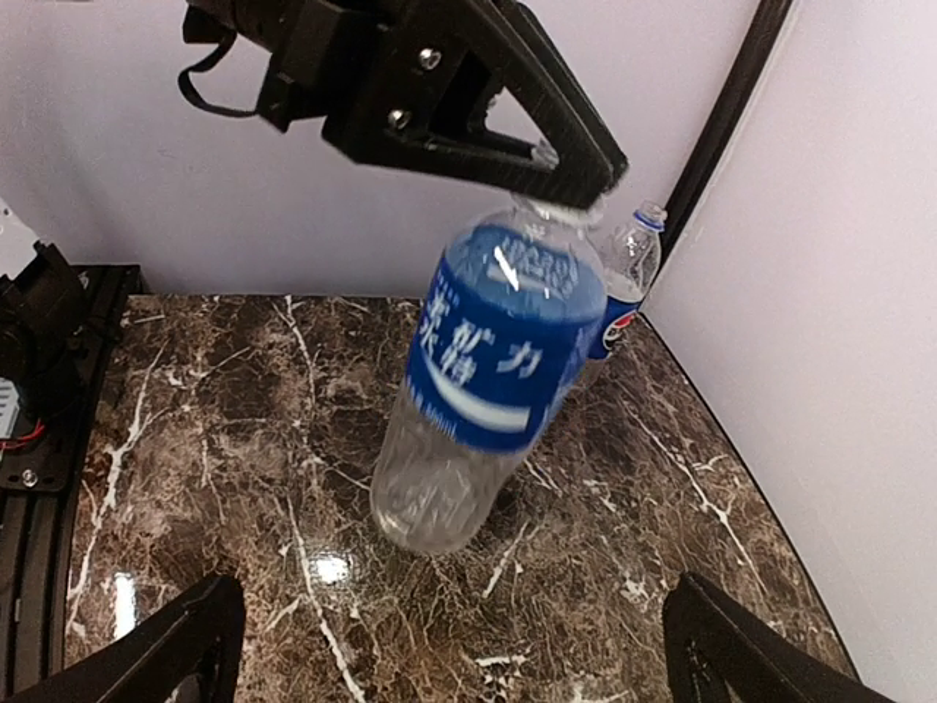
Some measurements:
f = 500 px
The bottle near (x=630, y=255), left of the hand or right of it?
Easy: right.

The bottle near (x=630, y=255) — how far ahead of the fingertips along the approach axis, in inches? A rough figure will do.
15 in or so.

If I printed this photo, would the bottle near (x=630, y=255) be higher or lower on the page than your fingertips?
The bottle near (x=630, y=255) is higher in the photo.

